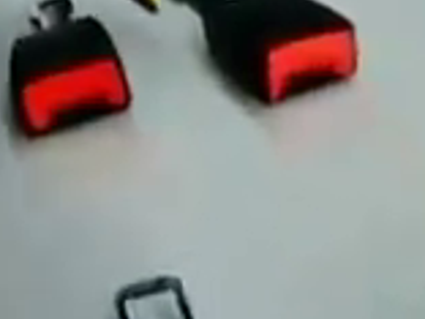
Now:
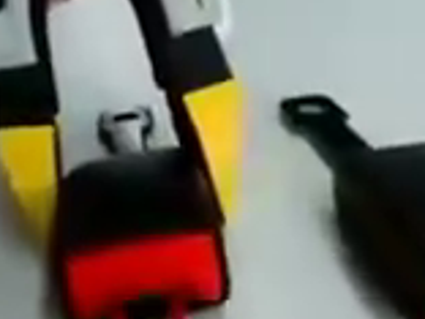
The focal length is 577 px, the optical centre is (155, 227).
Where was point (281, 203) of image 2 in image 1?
[169, 46]
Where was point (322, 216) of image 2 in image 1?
[199, 50]
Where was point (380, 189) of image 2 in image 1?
[229, 19]
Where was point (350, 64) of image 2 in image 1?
out of view
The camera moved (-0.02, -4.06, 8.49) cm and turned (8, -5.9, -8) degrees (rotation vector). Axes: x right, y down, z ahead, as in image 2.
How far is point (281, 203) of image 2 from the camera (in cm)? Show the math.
In image 1: (169, 46)
Lens distortion: too large to triangulate
Depth ≈ 21.8 cm
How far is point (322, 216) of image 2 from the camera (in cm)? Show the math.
In image 1: (199, 50)
Lens distortion: too large to triangulate
Depth ≈ 20.9 cm
